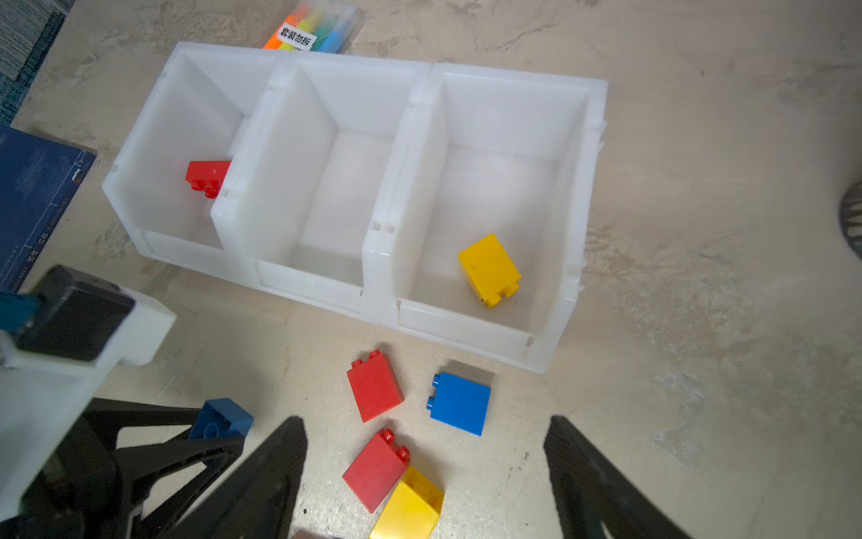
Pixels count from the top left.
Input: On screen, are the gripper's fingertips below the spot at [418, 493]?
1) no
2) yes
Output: 1) no
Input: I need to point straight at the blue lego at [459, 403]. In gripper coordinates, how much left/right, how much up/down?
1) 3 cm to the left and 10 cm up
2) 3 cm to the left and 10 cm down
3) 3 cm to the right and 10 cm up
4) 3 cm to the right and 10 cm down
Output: 4) 3 cm to the right and 10 cm down
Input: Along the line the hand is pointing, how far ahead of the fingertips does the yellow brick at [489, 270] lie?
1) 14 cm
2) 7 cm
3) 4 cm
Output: 1) 14 cm
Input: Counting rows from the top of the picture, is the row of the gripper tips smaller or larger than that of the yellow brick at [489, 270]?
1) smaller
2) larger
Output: 2) larger
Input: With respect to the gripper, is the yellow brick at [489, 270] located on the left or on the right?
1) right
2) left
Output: 1) right
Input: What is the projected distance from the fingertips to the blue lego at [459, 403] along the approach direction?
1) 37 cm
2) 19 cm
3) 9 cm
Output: 3) 9 cm
